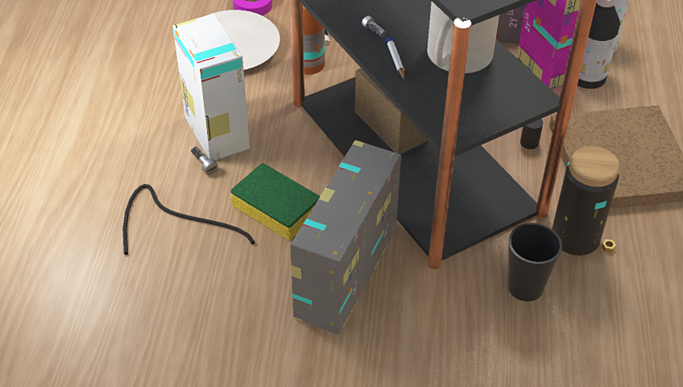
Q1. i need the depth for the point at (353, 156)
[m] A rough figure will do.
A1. 1.4

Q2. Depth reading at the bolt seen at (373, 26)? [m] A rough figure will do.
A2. 1.5

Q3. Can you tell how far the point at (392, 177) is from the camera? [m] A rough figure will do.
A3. 1.4

